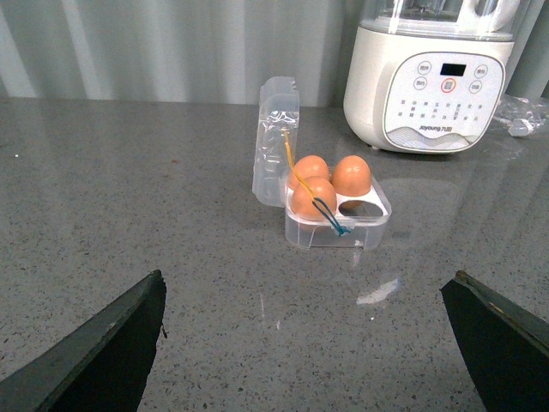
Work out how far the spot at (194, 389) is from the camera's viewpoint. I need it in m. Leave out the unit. 0.205
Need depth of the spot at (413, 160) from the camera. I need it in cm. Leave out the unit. 51.3
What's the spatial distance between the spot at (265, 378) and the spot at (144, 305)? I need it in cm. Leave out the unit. 15.4
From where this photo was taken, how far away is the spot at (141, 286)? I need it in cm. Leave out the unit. 9.0
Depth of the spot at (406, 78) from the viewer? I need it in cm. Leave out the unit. 44.0
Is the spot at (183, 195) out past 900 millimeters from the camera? no
